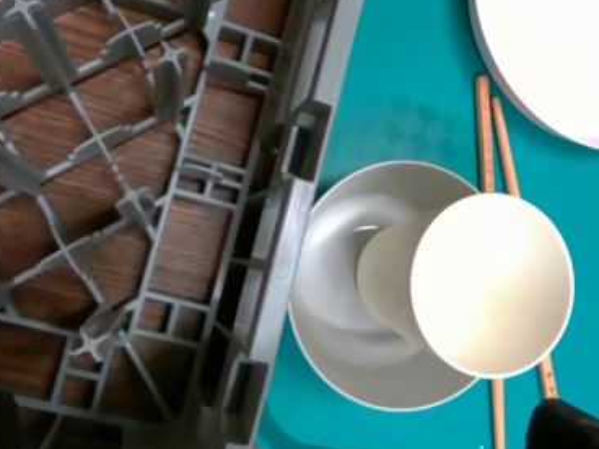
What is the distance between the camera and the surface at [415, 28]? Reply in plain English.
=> The distance between the lens and the surface at [415, 28] is 31.5 cm.
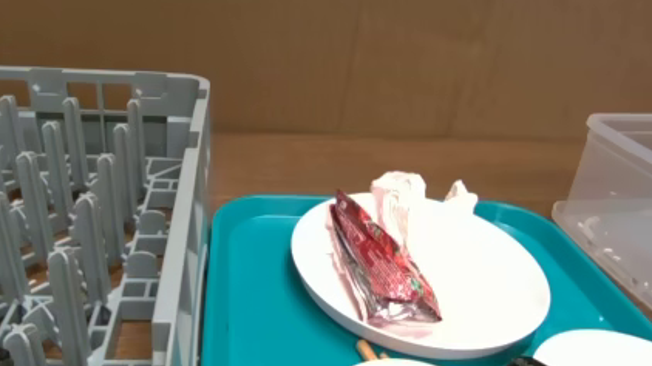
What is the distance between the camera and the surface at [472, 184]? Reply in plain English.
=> The distance between the lens and the surface at [472, 184] is 56.7 cm.
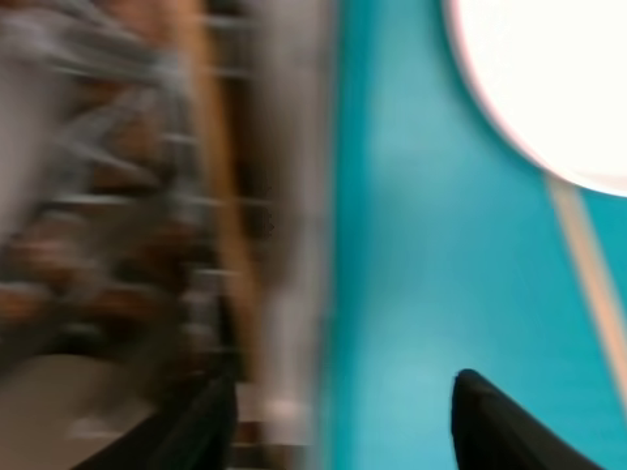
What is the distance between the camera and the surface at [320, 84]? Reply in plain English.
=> The distance between the lens and the surface at [320, 84] is 18.3 cm.
